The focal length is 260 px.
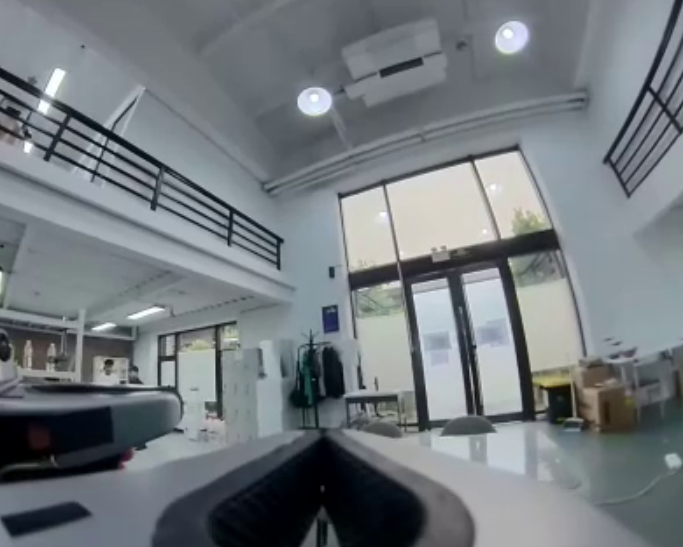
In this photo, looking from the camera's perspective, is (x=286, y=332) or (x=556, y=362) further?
(x=286, y=332)

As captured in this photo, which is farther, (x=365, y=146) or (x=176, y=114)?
(x=365, y=146)

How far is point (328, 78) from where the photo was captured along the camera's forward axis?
4.07m

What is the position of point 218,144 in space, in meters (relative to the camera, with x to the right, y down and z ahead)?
(-2.163, -2.330, 4.223)

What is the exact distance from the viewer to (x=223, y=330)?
5139 millimetres

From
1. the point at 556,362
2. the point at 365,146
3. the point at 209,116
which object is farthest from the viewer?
the point at 365,146

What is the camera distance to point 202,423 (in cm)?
438.4

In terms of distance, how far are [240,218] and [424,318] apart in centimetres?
346.2

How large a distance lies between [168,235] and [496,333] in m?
4.72

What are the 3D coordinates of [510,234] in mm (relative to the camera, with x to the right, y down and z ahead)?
(2781, -681, 3977)

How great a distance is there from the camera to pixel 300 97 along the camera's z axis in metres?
3.76

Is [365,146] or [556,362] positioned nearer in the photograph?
[556,362]

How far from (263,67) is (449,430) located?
5289 mm

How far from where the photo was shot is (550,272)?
3625 millimetres

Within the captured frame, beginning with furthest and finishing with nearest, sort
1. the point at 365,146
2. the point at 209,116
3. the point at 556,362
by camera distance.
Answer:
1. the point at 365,146
2. the point at 209,116
3. the point at 556,362

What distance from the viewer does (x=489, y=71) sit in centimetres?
389.2

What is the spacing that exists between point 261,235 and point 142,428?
4.84 m

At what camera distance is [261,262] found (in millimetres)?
4087

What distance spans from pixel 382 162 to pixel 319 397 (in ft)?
14.49

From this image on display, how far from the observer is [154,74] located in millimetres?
2938

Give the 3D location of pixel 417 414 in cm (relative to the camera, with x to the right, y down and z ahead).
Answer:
(122.5, 220.5, 375.9)

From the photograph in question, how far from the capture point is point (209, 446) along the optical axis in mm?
3604

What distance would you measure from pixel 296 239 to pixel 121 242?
3274 millimetres
